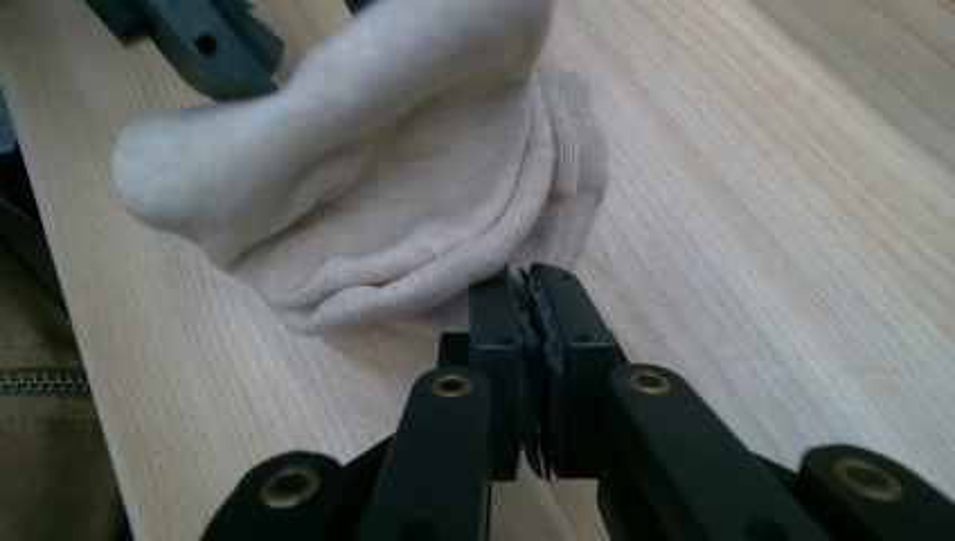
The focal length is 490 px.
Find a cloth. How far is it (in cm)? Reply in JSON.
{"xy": [359, 188], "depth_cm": 9.7}
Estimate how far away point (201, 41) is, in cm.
7.7
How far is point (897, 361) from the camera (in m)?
0.103
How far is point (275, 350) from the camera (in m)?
0.116
